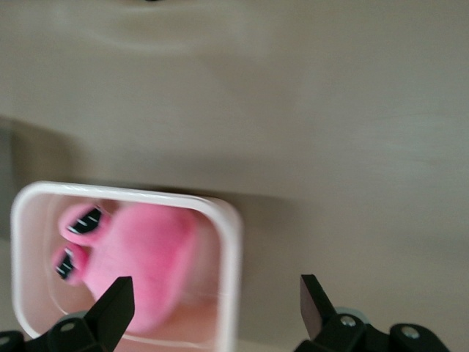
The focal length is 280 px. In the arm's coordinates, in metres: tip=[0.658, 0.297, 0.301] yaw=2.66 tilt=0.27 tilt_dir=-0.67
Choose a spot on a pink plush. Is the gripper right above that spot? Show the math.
Pink plush: pixel (158, 257)
Spot straight below the gripper: (277, 202)
Offset right in the picture ≈ -0.148 m
Offset up in the picture ≈ -0.063 m
Picture right, in the arm's axes = (cos(yaw), sin(yaw)) = (cos(2.66), sin(2.66)) = (-0.886, 0.463)
Picture up, in the arm's axes = (-sin(yaw), cos(yaw)) = (-0.463, -0.886)
Move = offset right · picture right + offset up · picture up = -0.148 · (-0.886, 0.463) + (-0.063) · (-0.463, -0.886) = (0.160, -0.013) m
New position = tip + move = (0.658, 0.297) + (0.160, -0.013) = (0.818, 0.284) m
Length of the move = √(0.160² + (-0.013)²) = 0.161 m
Lined up (within 0.02 m)? 0.161 ≥ 0.02, so no
